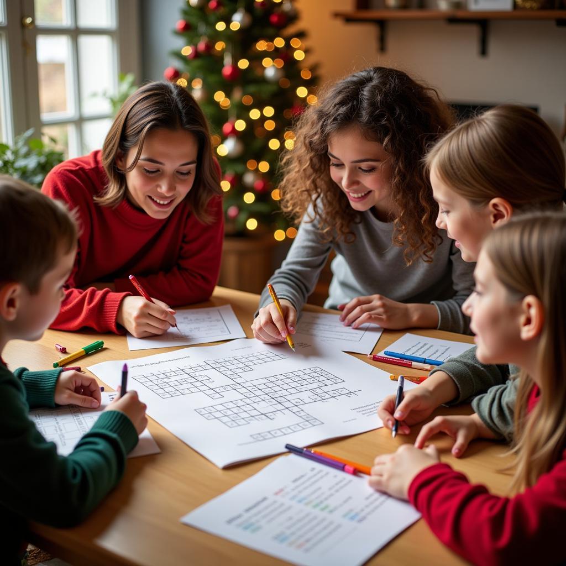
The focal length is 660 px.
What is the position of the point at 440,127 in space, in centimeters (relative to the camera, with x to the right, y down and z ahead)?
(39, -39, 164)

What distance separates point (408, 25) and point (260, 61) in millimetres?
931

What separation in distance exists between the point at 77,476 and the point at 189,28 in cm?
271

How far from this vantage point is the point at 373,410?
116 cm

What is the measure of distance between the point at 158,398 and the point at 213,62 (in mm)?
2311

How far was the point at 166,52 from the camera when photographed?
11.3 feet

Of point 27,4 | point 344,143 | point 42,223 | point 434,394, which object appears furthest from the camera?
point 27,4

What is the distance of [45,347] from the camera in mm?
1398

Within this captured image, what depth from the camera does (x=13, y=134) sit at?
2.74 meters

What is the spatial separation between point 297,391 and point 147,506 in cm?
41

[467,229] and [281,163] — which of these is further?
[281,163]

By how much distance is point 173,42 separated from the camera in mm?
3406

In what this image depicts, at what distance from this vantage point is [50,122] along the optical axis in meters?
2.95

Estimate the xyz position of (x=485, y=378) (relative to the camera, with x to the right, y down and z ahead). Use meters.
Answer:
(0.38, 0.18, 1.23)

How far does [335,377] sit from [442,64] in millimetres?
2706

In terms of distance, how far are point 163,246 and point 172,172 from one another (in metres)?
0.27

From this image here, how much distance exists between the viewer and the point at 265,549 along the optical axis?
800 millimetres

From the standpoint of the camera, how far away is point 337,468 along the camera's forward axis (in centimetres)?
98

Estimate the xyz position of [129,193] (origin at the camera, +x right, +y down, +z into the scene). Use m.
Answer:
(-0.40, -0.24, 1.74)

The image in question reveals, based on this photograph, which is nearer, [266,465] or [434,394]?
[266,465]

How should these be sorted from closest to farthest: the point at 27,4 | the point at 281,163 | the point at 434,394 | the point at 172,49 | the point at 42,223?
the point at 42,223 → the point at 434,394 → the point at 281,163 → the point at 27,4 → the point at 172,49

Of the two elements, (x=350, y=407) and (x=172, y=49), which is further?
(x=172, y=49)

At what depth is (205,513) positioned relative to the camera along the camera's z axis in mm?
864
